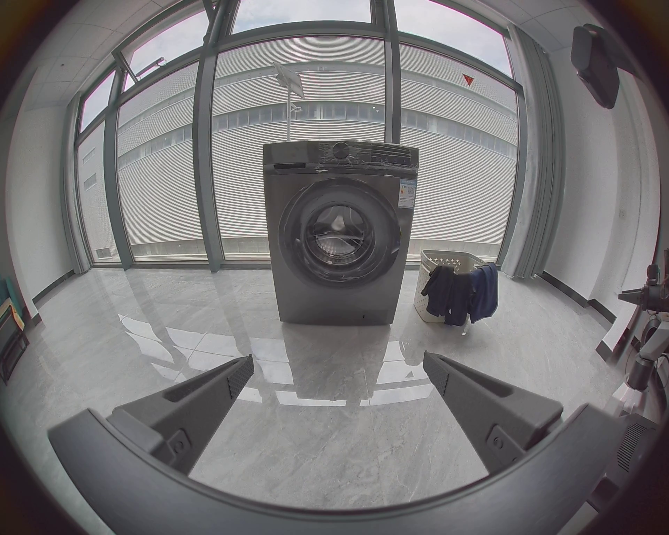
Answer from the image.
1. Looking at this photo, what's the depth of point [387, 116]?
It's about 104.2 centimetres away.
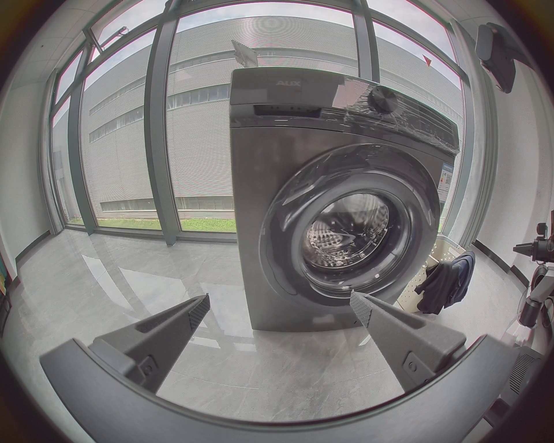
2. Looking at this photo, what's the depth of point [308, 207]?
It's about 28.9 centimetres away.
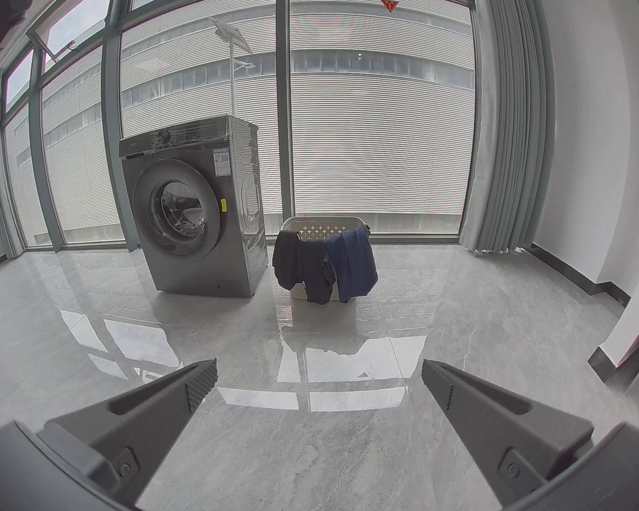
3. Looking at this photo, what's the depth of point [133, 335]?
It's about 78.5 centimetres away.
